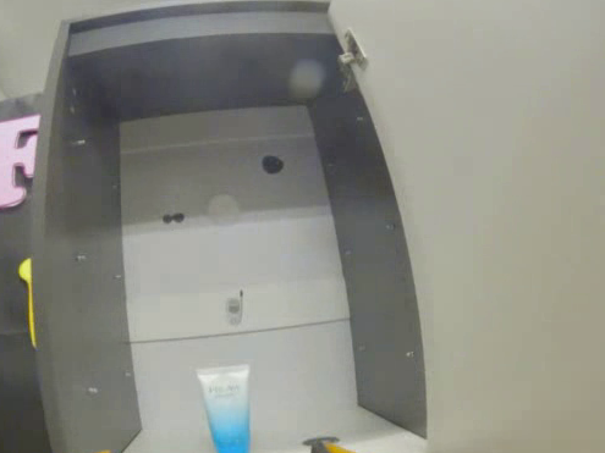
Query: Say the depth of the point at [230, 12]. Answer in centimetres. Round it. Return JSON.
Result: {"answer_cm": 48}
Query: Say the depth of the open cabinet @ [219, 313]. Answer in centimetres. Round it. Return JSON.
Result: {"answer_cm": 61}
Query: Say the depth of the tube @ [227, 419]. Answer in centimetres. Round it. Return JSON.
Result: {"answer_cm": 34}
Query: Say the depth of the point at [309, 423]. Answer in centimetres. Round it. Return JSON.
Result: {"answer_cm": 54}
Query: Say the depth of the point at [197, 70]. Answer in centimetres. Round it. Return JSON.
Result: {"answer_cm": 56}
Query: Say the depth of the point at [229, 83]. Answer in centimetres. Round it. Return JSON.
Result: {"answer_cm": 63}
